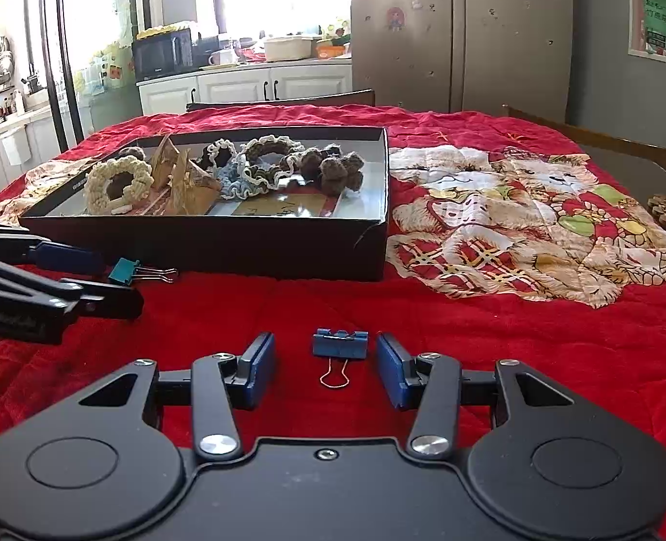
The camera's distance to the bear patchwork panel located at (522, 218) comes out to 0.28 m.
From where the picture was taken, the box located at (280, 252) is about 0.21 m away.
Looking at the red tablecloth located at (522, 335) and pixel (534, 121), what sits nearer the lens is the red tablecloth located at (522, 335).
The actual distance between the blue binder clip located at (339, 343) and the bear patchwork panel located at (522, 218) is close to 0.21 m.
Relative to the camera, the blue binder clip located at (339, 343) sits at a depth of 0.17 m.
